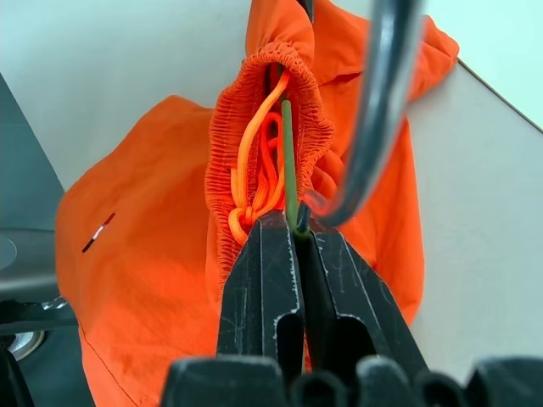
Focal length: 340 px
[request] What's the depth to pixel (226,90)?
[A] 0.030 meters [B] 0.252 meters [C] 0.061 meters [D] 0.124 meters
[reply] D
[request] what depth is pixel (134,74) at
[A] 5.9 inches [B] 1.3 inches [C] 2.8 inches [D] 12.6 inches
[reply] D
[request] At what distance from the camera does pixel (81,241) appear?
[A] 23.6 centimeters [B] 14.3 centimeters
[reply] A
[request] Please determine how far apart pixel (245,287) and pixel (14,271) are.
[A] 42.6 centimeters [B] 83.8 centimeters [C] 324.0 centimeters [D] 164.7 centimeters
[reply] A
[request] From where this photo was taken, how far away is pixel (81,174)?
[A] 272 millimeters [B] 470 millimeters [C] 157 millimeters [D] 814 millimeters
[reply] A
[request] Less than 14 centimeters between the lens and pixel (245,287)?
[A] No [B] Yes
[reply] B
